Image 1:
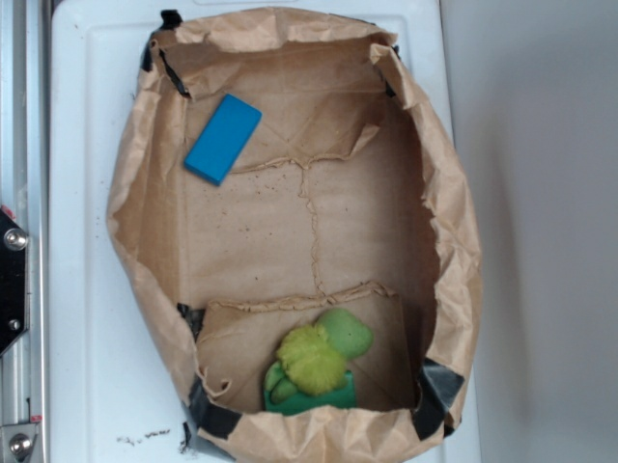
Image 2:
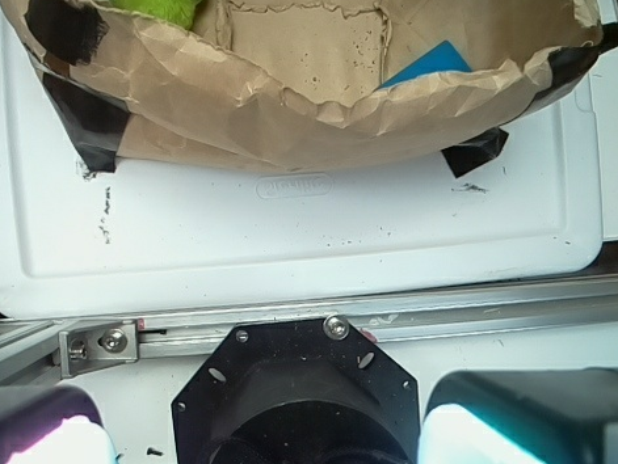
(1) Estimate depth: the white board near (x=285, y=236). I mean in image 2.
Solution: 28.6 cm
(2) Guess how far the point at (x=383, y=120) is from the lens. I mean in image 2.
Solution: 17.1 cm
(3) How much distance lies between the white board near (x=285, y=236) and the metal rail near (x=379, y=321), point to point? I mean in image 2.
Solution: 8.3 cm
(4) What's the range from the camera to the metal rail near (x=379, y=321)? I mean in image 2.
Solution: 28.8 cm
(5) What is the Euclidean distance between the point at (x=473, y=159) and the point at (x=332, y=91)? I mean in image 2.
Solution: 10.1 cm
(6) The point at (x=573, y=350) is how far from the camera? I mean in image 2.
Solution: 30.3 cm
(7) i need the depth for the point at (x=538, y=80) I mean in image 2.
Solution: 18.0 cm
